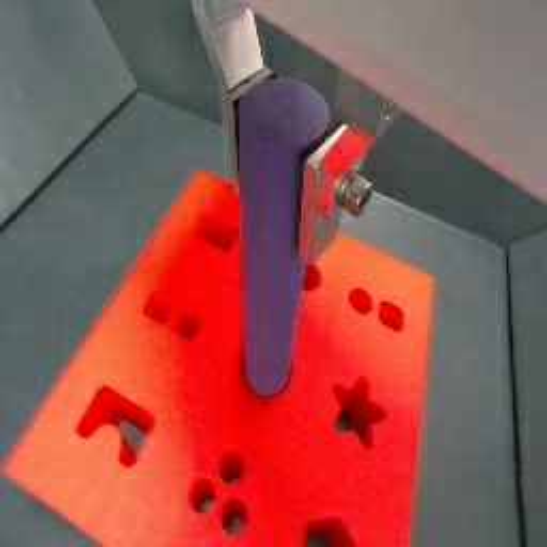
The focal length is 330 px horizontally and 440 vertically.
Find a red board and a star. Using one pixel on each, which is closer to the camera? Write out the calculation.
Red board: at (334, 454), depth ≈ 21.1 cm
Star: at (357, 415), depth ≈ 24.8 cm
Compare the depths: 21.1 < 24.8
Answer: red board
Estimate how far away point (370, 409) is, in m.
0.233
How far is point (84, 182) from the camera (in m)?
0.374
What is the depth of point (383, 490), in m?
0.203
